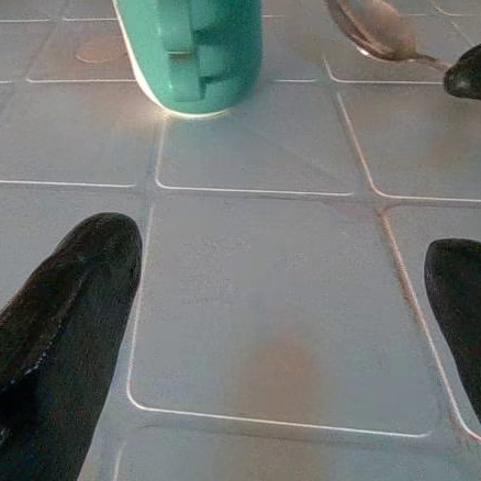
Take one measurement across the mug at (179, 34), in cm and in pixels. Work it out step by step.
Physical size: about 7.3 cm
Edges: (123, 34), (260, 34)
Apparent size = 260 - 123 = 137 px
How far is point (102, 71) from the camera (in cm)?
31.0
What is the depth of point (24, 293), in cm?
6.9
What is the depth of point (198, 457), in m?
0.13
